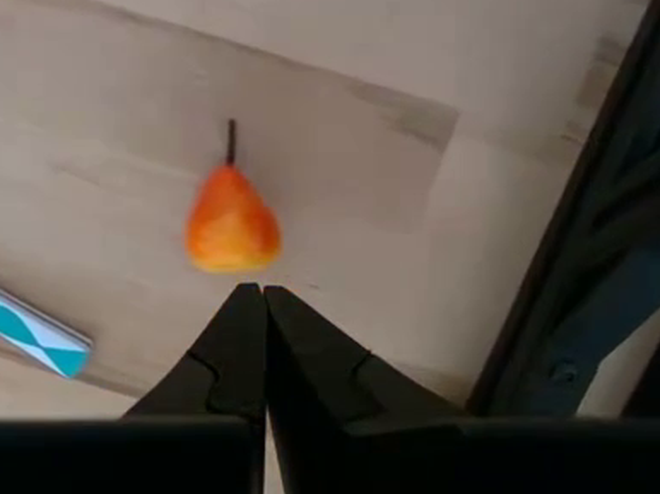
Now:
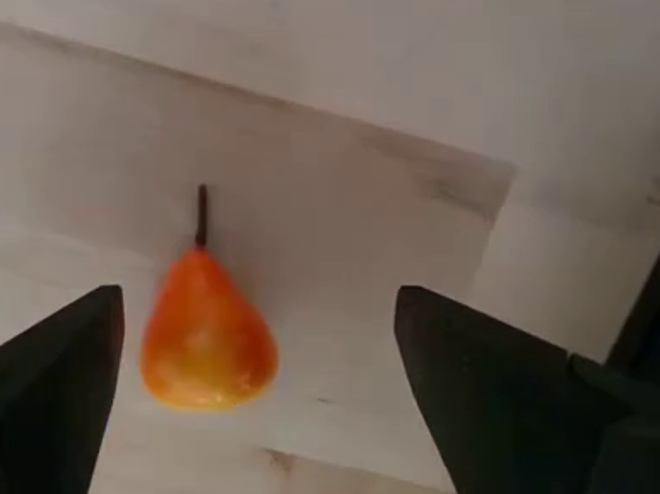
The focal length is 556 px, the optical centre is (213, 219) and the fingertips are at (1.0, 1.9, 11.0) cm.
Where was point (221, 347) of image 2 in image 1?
[241, 228]
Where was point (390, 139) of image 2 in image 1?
[366, 88]
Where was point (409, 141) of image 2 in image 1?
[380, 90]
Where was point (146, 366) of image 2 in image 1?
[189, 241]
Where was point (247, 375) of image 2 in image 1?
[259, 245]
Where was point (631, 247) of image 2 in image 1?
[549, 172]
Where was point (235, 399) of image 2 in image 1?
[250, 262]
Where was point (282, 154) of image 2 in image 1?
[290, 98]
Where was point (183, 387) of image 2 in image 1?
[215, 253]
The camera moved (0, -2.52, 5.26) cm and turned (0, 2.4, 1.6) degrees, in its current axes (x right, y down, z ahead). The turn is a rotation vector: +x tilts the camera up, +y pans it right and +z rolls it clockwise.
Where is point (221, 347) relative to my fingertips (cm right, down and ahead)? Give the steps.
Match in image 1: (241, 228)
Lens distortion: small
With the camera's turn undone = (241, 228) rotated by (0, -2.4, -1.6) degrees = (218, 228)
Parallax in y = 228 − 347 = -119 px
Pixels from centre = 228 − 219 = 9 px
Depth = (focal length × move down − pixels from centre × move ahead) ÷ parallax = (556 × (-2.52) − 9 × 5.26) ÷ (-119) = (-1401.12 − 47.34) ÷ (-119) = -1448.46 ÷ (-119) = 12.2 cm
Right of the camera = (x − centre x) × depth ÷ focal length = (221 − 213) × 12.2 ÷ 556 = 0.2 cm
Down from the camera = (y − centre y) × depth ÷ focal length = (347 − 219) × 12.2 ÷ 556 = 2.8 cm
From the fingertips = (right, down, depth) − fingertips = (0.2, 2.8, 12.2) − (1.0, 1.9, 11.0) = (-0.8, 0.9, 1.2) cm
Is that point where the fingertips would close? maybe
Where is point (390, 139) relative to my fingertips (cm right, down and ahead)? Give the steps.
Match in image 1: (366, 88)
Lens distortion: small
With the camera's turn undone = (366, 88) rotated by (0, -2.4, -1.6) degrees = (338, 86)
Parallax in y = 86 − 139 = -53 px
Pixels from centre = 86 − 219 = -133 px
Depth = (focal length × move down − pixels from centre × move ahead) ÷ parallax = (556 × (-2.52) − (-133) × 5.26) ÷ (-53) = (-1401.12 − (-699.58)) ÷ (-53) = -701.54 ÷ (-53) = 13.2 cm
Right of the camera = (x − centre x) × depth ÷ focal length = (390 − 213) × 13.2 ÷ 556 = 4.2 cm
Down from the camera = (y − centre y) × depth ÷ focal length = (139 − 219) × 13.2 ÷ 556 = -1.9 cm
From the fingertips = (right, down, depth) − fingertips = (4.2, -1.9, 13.2) − (1.0, 1.9, 11.0) = (3.2, -3.8, 2.2) cm
Is that point where the fingertips would close? no
